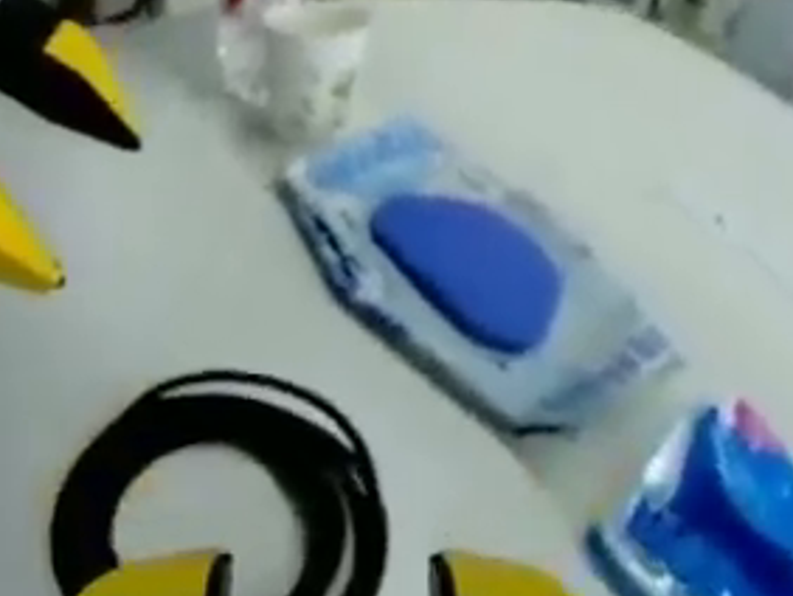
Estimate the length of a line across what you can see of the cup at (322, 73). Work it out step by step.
True size ~ 5.5 cm
Edges: (265, 73), (358, 73)
Size in the image = 358 - 265 = 93 px
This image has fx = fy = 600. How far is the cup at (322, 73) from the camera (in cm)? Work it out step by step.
Distance = focal length * true size / size in the image = 600 * 5.5 / 93 = 35.5 cm
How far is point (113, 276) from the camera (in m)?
0.272
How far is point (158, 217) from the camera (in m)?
0.309
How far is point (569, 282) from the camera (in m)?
0.277
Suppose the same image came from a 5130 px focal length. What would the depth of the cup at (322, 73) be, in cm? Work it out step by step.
Distance = focal length * true size / size in the image = 5130 * 5.5 / 93 = 303.4 cm
